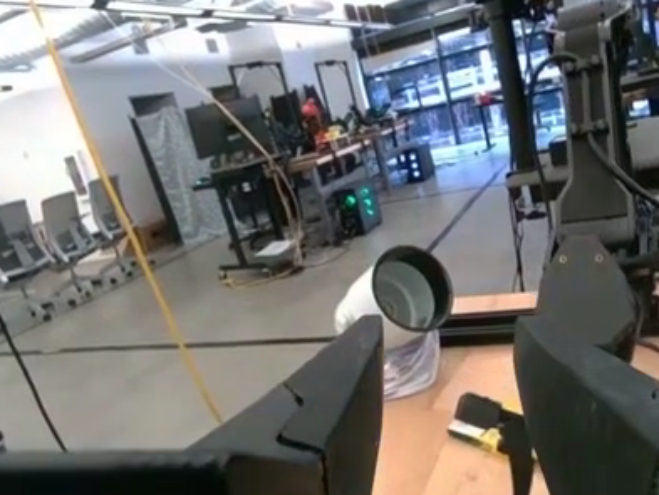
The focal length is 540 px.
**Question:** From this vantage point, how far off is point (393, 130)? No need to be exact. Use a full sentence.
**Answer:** Along the camera's viewing axis, point (393, 130) is 218 in out.

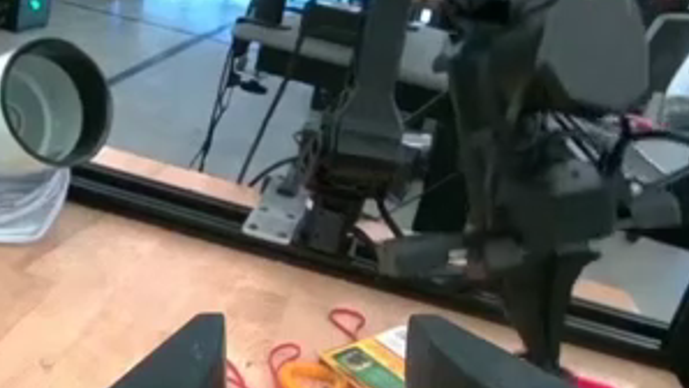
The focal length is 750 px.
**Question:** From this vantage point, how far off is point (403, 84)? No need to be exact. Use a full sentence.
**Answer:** Along the camera's viewing axis, point (403, 84) is 42 in out.

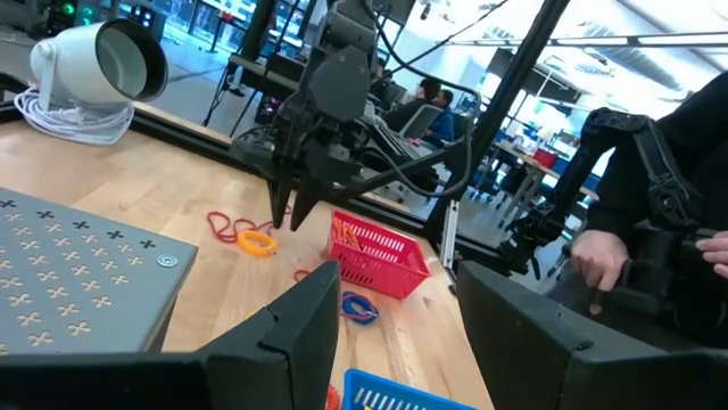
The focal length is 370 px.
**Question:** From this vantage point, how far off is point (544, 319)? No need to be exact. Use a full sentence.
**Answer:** Along the camera's viewing axis, point (544, 319) is 3 in out.

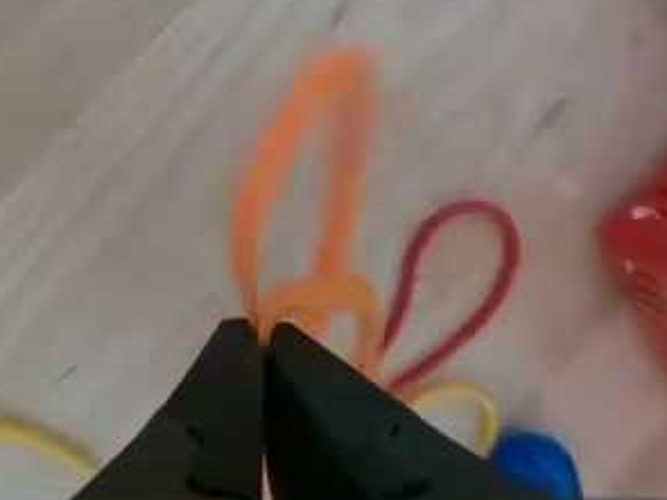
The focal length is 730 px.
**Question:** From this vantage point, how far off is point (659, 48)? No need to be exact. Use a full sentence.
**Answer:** Along the camera's viewing axis, point (659, 48) is 8 in out.

